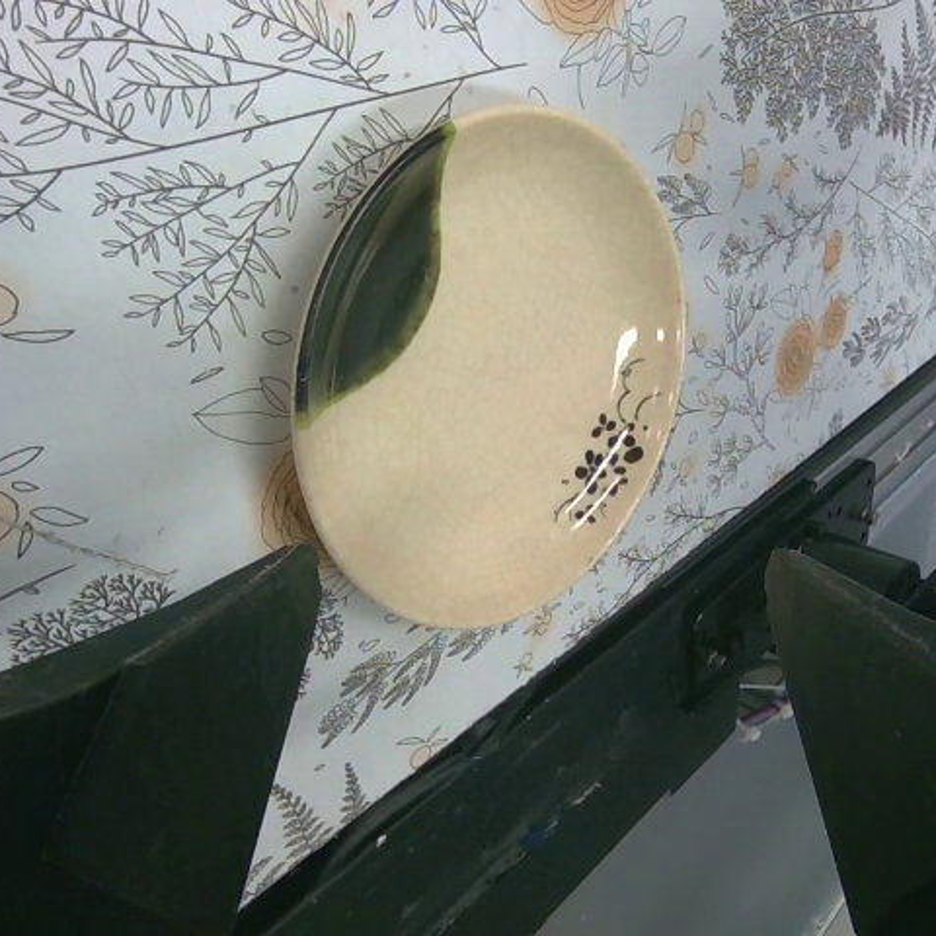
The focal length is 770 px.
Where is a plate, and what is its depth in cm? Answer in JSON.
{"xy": [492, 346], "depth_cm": 23.0}
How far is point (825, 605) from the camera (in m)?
0.12
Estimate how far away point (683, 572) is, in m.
0.36
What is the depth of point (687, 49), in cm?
26.1
